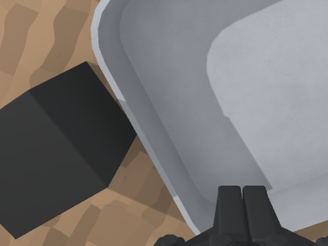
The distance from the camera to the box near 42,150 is 21.1 centimeters.
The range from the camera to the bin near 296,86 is 26.8 centimeters.
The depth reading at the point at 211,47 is 26.7 centimeters.
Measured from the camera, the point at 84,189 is 21.7 centimeters away.
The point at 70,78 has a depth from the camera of 24.8 centimeters.
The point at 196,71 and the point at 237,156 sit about 8.2 centimeters from each other.
